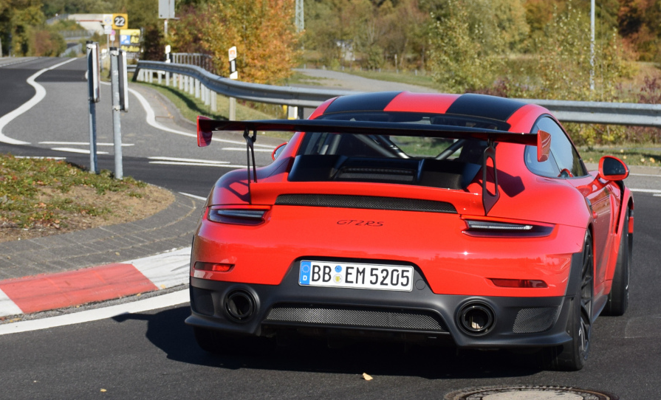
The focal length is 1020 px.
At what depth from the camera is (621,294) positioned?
6.49 m

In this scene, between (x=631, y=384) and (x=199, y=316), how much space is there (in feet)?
6.92

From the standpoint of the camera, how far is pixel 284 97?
20.0 metres

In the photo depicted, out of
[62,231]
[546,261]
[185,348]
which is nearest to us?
[546,261]

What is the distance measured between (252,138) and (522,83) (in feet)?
71.0

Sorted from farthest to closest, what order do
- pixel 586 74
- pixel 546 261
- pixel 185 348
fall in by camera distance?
pixel 586 74
pixel 185 348
pixel 546 261

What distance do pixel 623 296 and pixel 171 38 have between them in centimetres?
5838

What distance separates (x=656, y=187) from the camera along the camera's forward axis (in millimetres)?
13539

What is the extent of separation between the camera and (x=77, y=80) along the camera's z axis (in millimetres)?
39671

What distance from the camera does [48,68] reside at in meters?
57.6

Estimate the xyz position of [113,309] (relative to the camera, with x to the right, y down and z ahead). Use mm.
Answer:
(-1374, 694, 6510)

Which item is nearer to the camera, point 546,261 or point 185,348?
point 546,261

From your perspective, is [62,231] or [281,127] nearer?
[281,127]

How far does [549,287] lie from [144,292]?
3343mm

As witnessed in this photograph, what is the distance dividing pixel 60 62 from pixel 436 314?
249 ft

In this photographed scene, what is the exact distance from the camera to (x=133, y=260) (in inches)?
302

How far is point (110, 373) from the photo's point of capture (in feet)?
16.7

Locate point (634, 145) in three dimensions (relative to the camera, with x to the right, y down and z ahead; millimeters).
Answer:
(5856, -1062, 19698)

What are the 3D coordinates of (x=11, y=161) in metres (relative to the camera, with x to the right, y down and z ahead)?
(-3.23, -0.39, 10.41)

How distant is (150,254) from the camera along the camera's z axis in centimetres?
792

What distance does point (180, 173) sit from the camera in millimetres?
13843

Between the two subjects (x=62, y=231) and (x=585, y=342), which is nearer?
(x=585, y=342)

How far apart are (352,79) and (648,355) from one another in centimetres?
7365
